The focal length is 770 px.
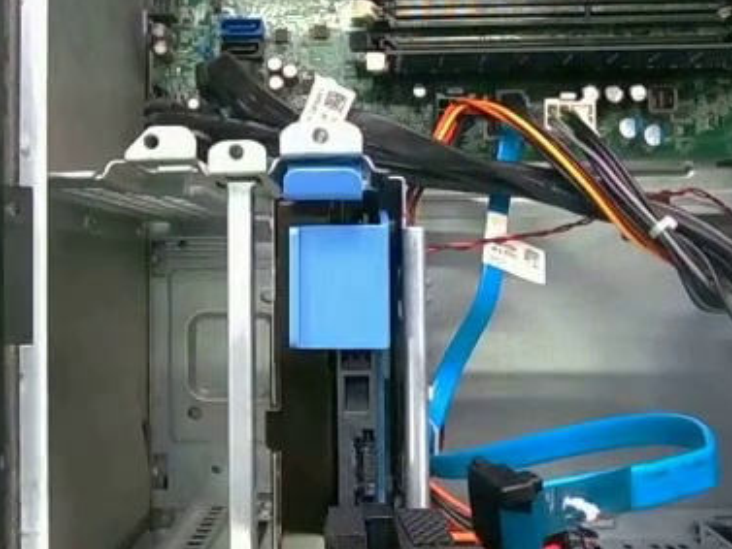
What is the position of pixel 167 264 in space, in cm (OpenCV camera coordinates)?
(-8.2, -0.4, 31.6)

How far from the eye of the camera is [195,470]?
31.4cm

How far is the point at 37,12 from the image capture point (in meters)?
0.15

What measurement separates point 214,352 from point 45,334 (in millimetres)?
164

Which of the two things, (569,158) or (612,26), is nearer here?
(569,158)

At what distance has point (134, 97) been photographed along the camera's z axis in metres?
0.28

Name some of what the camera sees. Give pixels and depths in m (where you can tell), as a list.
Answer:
- blue flat cable (663, 480)
- disk (340, 282): 0.161 m
- metal drive cage (235, 357): 0.165 m

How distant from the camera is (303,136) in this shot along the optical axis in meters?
0.16

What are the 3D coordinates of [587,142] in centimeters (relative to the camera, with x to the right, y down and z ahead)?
(7.4, -4.4, 25.9)

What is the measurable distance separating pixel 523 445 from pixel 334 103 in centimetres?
11.1

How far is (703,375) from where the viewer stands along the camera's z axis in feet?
1.05

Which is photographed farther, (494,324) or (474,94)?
(494,324)

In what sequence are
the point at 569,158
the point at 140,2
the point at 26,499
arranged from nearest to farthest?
the point at 26,499 < the point at 569,158 < the point at 140,2

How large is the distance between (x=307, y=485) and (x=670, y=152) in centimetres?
21.1

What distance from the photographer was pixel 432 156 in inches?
9.34

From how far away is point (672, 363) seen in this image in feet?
1.05

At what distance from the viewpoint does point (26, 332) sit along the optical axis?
0.15 meters

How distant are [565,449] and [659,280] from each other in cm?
14.5
